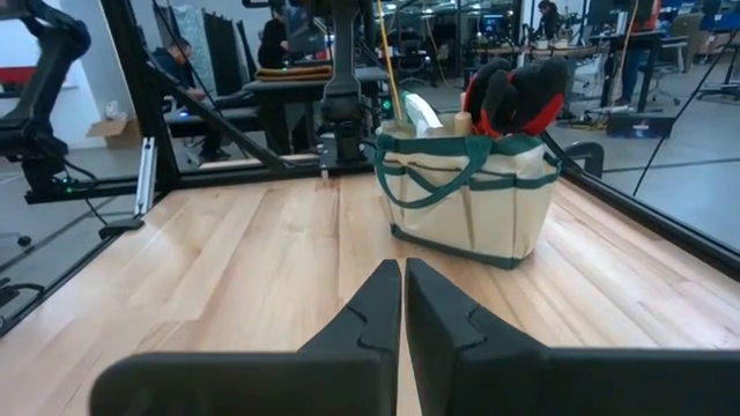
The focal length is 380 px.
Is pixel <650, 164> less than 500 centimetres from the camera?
Yep
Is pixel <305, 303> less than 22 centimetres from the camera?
Nope
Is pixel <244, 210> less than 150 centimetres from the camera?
Yep
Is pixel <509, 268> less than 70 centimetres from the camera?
Yep
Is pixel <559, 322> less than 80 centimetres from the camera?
Yep
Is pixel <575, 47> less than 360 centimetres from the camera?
Nope
